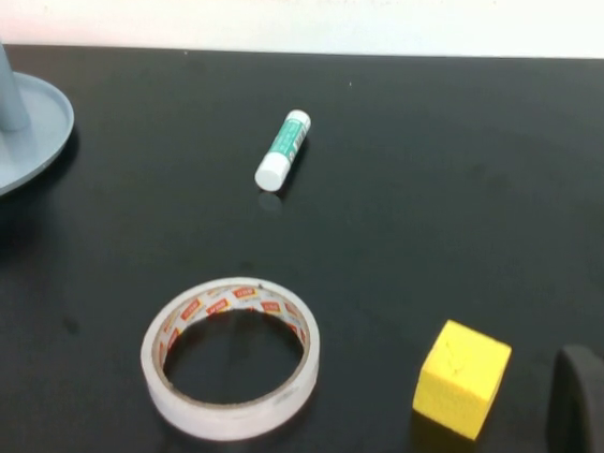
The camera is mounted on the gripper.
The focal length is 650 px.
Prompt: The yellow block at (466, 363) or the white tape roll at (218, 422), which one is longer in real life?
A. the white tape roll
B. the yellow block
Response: A

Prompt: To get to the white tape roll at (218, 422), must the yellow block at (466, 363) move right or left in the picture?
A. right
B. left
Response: B

